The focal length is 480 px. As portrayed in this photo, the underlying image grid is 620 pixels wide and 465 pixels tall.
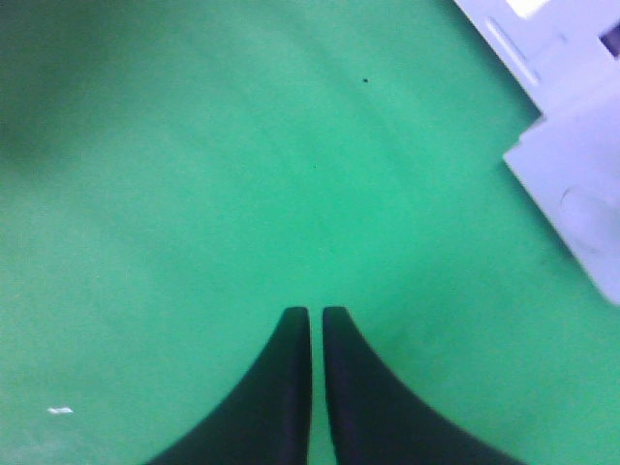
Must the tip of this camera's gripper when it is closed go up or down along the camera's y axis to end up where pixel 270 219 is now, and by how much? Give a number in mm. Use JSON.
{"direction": "up", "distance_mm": 29}

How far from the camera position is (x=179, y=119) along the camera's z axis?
23.6 cm

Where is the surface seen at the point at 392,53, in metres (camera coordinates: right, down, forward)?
(0.044, -0.087, 0.263)

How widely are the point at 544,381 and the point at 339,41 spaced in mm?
210

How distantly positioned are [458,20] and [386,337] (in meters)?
0.178

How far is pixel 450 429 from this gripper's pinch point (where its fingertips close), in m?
0.053

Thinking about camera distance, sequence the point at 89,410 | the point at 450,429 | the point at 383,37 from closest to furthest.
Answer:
the point at 450,429, the point at 89,410, the point at 383,37

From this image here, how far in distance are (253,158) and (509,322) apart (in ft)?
0.522

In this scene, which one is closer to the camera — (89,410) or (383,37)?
(89,410)

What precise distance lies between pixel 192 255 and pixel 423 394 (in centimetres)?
13.4

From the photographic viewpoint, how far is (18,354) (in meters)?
0.209

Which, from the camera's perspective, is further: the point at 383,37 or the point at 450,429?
the point at 383,37

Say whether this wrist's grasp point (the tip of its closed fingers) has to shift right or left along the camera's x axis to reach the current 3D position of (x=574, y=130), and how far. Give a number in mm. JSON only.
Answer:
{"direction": "right", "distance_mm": 102}

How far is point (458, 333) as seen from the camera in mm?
252

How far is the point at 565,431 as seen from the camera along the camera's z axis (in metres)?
0.258

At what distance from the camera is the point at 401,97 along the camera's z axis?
0.855 ft

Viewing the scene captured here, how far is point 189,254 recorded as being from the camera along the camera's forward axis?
0.750 ft

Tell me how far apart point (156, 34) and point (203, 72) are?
0.030 m

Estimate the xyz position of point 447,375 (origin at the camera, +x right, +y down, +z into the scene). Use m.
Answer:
(0.070, 0.082, 0.248)

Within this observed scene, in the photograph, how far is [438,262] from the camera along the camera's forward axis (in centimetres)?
25.4

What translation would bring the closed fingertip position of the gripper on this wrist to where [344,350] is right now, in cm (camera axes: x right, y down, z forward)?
(0.6, -0.5, -2.6)

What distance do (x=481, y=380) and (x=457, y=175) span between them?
10.7 centimetres

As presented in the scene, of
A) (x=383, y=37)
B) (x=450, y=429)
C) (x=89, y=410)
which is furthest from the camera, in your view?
(x=383, y=37)

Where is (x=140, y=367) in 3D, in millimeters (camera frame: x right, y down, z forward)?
(-76, 68, 218)

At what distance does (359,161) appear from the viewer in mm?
251

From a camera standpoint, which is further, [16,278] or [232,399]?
[16,278]

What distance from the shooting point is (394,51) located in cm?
26.3
